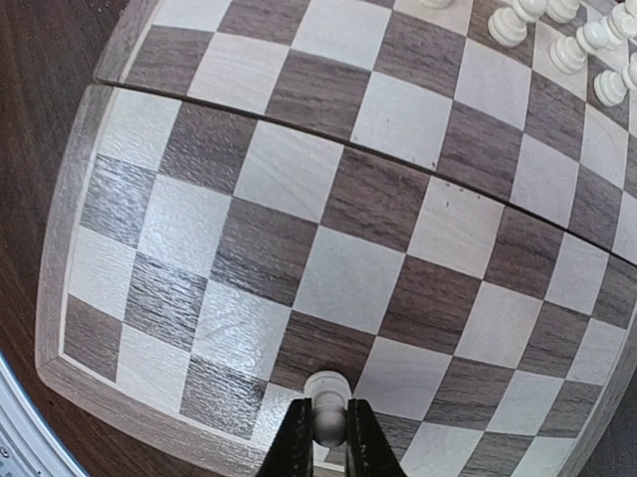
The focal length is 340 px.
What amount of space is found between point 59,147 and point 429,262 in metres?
0.184

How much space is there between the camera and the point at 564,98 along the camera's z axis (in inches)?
4.24

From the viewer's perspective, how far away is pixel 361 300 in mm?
112

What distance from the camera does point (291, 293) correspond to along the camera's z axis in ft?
0.367

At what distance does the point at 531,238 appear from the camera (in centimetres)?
11.0

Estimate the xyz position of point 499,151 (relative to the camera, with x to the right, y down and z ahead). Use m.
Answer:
(0.064, -0.031, 0.109)

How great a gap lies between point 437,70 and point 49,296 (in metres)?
0.184

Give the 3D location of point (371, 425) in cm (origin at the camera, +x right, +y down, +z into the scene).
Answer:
(1.2, 4.8, 7.5)

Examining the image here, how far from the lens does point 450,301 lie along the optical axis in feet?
0.365

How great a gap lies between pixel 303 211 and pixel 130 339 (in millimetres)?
84

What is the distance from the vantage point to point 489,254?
0.110 meters

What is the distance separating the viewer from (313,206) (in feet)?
0.362

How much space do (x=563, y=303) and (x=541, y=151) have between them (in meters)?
0.061

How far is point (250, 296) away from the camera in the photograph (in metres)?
0.112

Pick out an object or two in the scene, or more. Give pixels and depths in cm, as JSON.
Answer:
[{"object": "pale pawn", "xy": [326, 393], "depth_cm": 9.7}]

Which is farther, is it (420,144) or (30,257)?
(30,257)

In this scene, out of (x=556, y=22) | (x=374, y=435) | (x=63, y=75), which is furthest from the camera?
(x=63, y=75)
